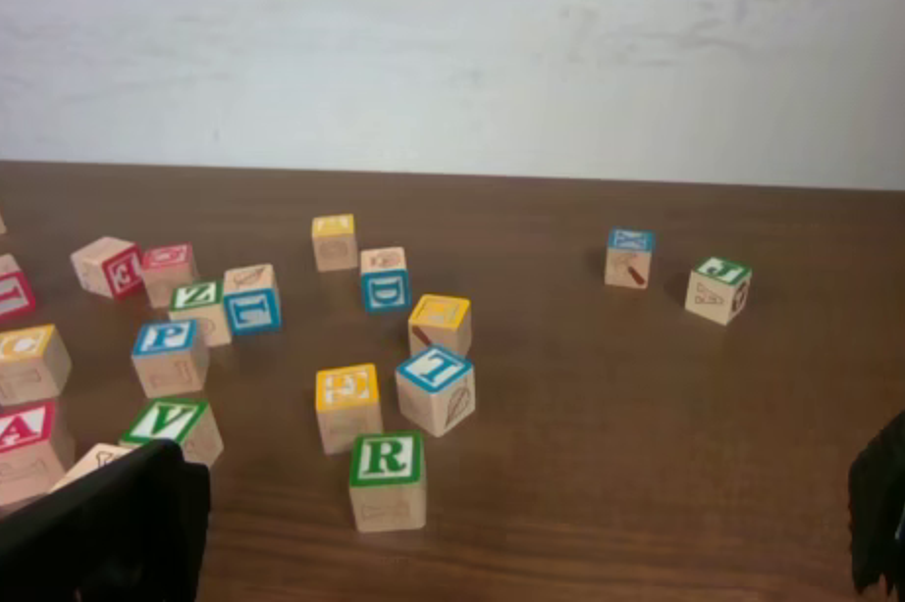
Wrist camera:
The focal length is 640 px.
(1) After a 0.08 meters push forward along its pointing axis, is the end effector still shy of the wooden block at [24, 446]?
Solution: Yes.
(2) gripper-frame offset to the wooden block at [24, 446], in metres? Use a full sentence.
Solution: Go 0.218 meters to the left, 0.131 meters down and 0.150 meters forward.
